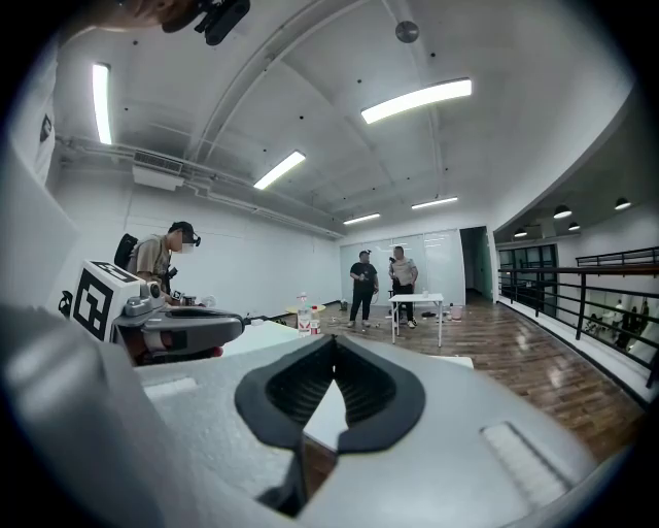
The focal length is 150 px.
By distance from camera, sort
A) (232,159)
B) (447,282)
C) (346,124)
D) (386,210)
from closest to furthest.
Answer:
1. (346,124)
2. (232,159)
3. (447,282)
4. (386,210)

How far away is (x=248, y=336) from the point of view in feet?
3.06

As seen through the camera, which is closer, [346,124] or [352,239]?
[346,124]

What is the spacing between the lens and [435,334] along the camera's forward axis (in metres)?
2.24

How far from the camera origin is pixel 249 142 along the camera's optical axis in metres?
2.20

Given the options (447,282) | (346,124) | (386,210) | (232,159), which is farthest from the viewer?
(386,210)

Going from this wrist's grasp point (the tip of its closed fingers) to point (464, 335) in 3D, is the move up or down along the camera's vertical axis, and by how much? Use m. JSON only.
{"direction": "down", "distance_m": 1.155}

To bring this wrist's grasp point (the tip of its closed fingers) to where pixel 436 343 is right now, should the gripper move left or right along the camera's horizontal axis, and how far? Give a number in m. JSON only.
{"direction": "right", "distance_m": 1.486}

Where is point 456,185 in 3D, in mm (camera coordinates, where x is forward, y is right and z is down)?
(3797, 3680, -2327)

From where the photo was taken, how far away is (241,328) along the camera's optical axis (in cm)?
14.7

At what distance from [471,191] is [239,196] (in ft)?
20.89

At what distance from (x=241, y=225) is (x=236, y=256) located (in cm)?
75.9

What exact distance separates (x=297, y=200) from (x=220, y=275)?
2426 mm

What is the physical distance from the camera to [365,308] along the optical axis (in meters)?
3.19

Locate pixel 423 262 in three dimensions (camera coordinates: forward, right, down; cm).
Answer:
(446.0, 269.6, 4.8)

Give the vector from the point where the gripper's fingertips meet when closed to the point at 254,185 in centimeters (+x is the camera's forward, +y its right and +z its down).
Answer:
(225.1, -141.1, -136.6)

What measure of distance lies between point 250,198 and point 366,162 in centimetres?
283.5

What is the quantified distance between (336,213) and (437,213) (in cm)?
347.7

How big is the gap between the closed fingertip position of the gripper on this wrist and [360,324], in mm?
3443

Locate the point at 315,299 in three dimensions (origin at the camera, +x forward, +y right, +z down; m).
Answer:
(4.996, -0.693, 1.272)

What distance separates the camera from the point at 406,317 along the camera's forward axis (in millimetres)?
3405

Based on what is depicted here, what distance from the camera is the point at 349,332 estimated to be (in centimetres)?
279.4

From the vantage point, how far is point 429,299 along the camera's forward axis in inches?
76.62

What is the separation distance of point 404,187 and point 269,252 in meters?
4.12

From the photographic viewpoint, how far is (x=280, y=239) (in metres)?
4.20

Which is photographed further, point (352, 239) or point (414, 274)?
point (352, 239)
